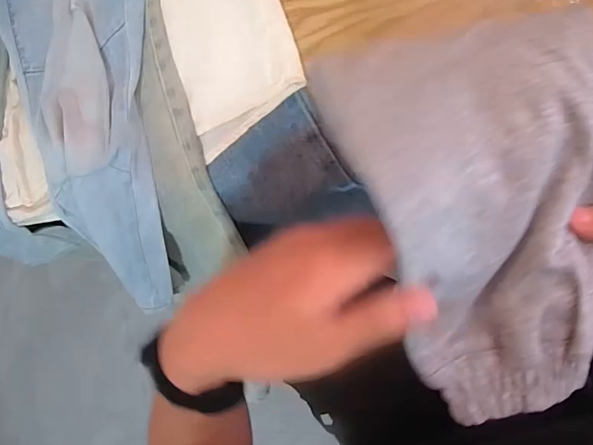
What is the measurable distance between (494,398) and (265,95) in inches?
10.36

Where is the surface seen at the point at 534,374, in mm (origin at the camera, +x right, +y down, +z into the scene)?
(127, 89, 227)

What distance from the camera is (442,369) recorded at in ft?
0.78

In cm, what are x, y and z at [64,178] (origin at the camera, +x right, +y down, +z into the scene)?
(-19.9, -3.0, 36.3)

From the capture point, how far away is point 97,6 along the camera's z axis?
0.36m

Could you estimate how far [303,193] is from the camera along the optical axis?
1.189 ft

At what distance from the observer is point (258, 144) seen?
1.172 feet

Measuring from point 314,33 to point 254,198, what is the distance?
5.40 inches

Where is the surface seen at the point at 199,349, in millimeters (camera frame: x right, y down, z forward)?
(-53, 68, 240)

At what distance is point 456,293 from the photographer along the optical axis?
225mm

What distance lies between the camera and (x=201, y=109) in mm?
359

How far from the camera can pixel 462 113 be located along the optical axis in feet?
0.69

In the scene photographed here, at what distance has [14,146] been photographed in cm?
41.4

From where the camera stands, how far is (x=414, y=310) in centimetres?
20.9

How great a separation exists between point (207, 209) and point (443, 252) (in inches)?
8.69
